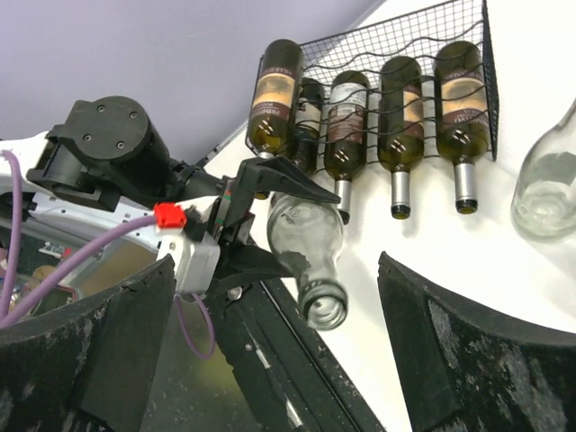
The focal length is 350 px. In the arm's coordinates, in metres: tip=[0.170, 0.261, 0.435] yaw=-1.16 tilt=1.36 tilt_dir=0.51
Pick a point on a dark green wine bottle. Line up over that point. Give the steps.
Dark green wine bottle: pixel (271, 121)
Spot straight below the gripper: (333, 304)
Gap right in the picture: about -0.132 m
Gap up in the picture: about 0.331 m
Picture right, in the arm's axes = (cos(yaw), sin(yaw)) = (cos(-1.16), sin(-1.16)) = (0.399, -0.917)
Picture up, in the arm's axes = (-sin(yaw), cos(yaw)) = (0.917, 0.399)
Move = gap right * picture right + gap up * picture up = -0.132 * (0.399, -0.917) + 0.331 * (0.917, 0.399) = (0.251, 0.253) m
Target = tip + move = (0.170, 0.261) + (0.251, 0.253) = (0.421, 0.514) m
Distance to move = sqrt(0.251^2 + 0.253^2) = 0.356 m
Lined up before moving (within 0.02 m)? 0.356 >= 0.02, so no
